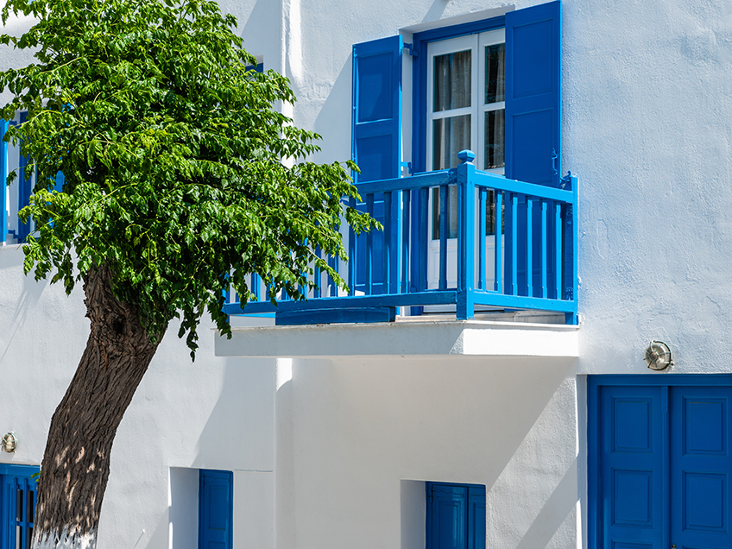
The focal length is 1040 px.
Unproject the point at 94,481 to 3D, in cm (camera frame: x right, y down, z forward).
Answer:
(-178, 135, 681)

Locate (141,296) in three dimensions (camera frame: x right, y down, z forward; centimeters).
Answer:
(-134, 13, 622)

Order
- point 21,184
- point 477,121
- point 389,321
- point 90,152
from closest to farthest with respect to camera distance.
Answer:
point 90,152 → point 389,321 → point 477,121 → point 21,184

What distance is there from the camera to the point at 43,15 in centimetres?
640

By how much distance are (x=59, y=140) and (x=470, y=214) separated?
2.46m

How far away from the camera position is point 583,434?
7432 millimetres

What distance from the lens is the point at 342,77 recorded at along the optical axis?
28.7ft

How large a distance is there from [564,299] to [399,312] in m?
1.28

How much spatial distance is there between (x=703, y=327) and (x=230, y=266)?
10.4 feet

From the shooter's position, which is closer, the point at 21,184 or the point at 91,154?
the point at 91,154

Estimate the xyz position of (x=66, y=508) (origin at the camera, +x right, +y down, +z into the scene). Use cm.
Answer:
(-194, 151, 672)

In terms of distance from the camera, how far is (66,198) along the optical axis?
549cm

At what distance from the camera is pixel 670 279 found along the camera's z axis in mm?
7117

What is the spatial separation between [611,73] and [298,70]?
2827mm

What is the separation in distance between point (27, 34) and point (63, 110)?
1.98 ft

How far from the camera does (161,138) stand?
18.8ft

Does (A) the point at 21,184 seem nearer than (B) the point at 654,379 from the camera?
No

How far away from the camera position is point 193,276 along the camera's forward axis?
5948 mm

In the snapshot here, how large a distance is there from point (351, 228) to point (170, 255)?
1.39m

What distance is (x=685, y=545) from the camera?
7015 millimetres

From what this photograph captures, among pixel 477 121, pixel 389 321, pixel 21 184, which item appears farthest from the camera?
pixel 21 184

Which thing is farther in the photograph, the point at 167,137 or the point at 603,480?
the point at 603,480

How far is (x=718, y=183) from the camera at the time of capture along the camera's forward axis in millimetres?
6949
